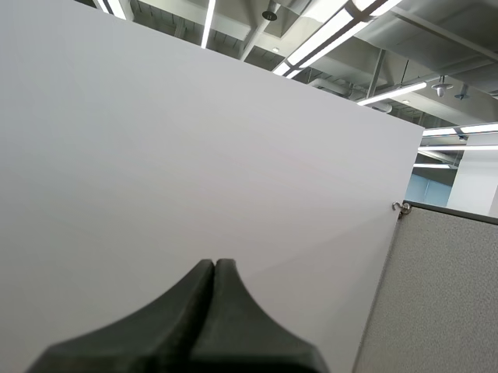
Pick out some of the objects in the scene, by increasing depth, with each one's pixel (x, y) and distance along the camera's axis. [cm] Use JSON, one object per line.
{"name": "gray fabric partition panel", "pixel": [435, 308], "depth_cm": 45.7}
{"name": "metal hook", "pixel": [405, 209], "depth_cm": 56.2}
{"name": "linear ceiling light", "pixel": [354, 15], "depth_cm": 194.4}
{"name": "linear ceiling light", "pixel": [209, 17], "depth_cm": 266.6}
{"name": "linear ceiling light", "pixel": [283, 67], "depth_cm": 319.7}
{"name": "linear ceiling light", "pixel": [393, 93], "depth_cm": 328.5}
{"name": "white ceiling pipe", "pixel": [254, 38], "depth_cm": 366.2}
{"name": "linear ceiling light", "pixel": [443, 131], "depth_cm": 384.4}
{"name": "white ceiling pipe", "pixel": [385, 108], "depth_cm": 442.5}

